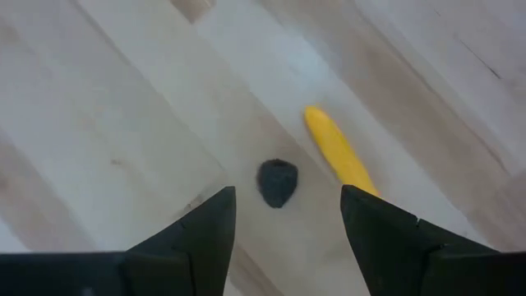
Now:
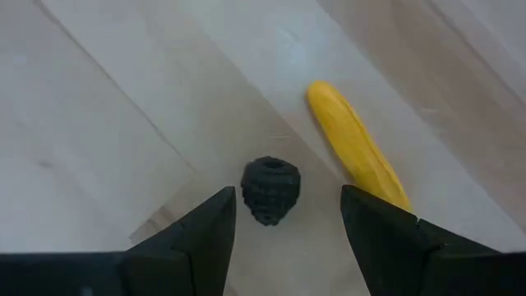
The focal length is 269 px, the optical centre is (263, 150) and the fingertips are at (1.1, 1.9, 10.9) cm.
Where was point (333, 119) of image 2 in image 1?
[322, 133]
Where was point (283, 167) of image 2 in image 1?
[286, 166]
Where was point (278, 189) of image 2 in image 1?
[282, 181]
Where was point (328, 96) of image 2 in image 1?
[319, 117]
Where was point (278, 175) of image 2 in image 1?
[282, 172]
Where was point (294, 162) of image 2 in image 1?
[295, 163]
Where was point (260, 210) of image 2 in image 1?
[269, 196]
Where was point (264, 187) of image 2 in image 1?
[272, 180]
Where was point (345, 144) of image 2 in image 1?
[331, 150]
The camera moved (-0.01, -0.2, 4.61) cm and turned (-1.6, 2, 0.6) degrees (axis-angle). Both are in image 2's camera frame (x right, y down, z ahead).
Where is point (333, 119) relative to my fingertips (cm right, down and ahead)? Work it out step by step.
In image 1: (322, 133)
Lens distortion: small
With the camera's turn undone = (322, 133) rotated by (1.6, -2, -0.6) degrees = (312, 125)
Shift in x = 312 - 333 = -21 px
Pixels from centre = 312 - 263 = 49 px
Depth = (focal length * move right - pixels from centre * move ahead) / shift = (269 * (-0.01) - 49 * 4.61) / (-21) = (-2.69 - 225.89) / (-21) = -228.58 / (-21) = 10.9 cm
Right of the camera = (x - centre x) * depth / focal length = (333 - 263) * 10.9 / 269 = 2.8 cm
Down from the camera = (y - centre y) * depth / focal length = (119 - 150) * 10.9 / 269 = -1.3 cm
Offset = (right, down, depth) - fingertips = (2.8, -1.3, 10.9) - (1.1, 1.9, 10.9) = (1.7, -3.2, 0.0) cm
Between the fingers? no
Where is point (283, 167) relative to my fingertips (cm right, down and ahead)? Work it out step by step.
In image 1: (286, 166)
Lens distortion: small
With the camera's turn undone = (286, 166) rotated by (1.6, -2, -0.6) degrees = (277, 158)
Shift in y = 158 - 167 = -9 px, too small to triangulate
Depth ~ 10.9 cm
Right of the camera = (x - centre x) * depth / focal length = (283 - 263) * 10.9 / 269 = 0.8 cm
Down from the camera = (y - centre y) * depth / focal length = (167 - 150) * 10.9 / 269 = 0.7 cm
Offset = (right, down, depth) - fingertips = (0.8, 0.7, 10.9) - (1.1, 1.9, 10.9) = (-0.3, -1.2, 0.0) cm
Between the fingers? maybe
